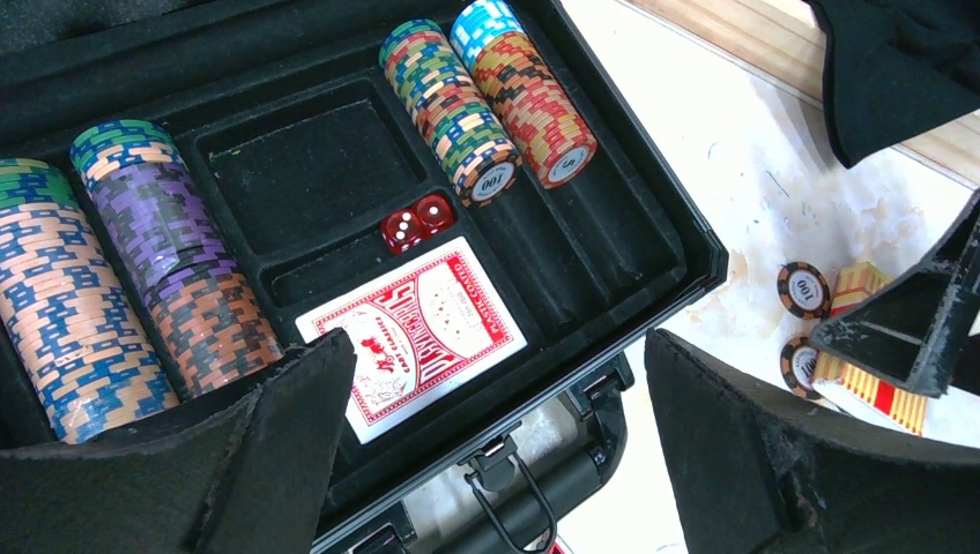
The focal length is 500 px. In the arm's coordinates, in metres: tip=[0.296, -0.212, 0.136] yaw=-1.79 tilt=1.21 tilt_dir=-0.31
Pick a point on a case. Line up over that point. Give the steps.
Case: pixel (250, 72)
Going straight down, the gripper lands at: (452, 380)
Error right in the image ≈ -0.106 m
Error up in the image ≈ 0.139 m
Image right, in the arm's axes = (cos(yaw), sin(yaw)) = (cos(-1.79), sin(-1.79)) = (-0.217, -0.976)
Image up, in the arm's axes = (-sin(yaw), cos(yaw)) = (0.976, -0.217)
Move = error right × image right + error up × image up = -0.106 × (-0.217, -0.976) + 0.139 × (0.976, -0.217) = (0.159, 0.073) m
Target = tip + move = (0.296, -0.212) + (0.159, 0.073) = (0.455, -0.139) m
Length of the move = √(0.159² + 0.073²) = 0.175 m
Already lined up (within 0.02 m)? 0.175 ≥ 0.02, so no
